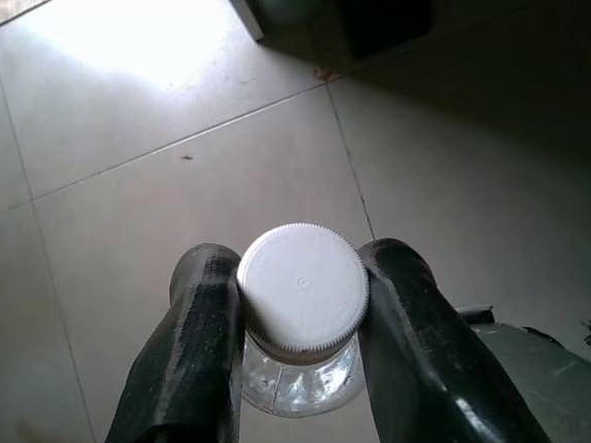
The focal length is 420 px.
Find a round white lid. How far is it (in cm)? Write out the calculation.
Location: (302, 277)
Edge pixels: (290, 224), (319, 360)
Apparent size = √((319 − 290)² + (360 − 224)²) = 139 px
Actual size ≈ 2.9 cm
Depth = focal length × actual size / apparent size = 420 × 2.9 / 139 = 8.8 cm
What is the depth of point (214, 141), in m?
0.700
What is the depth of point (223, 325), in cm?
6.7
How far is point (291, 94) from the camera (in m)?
0.662
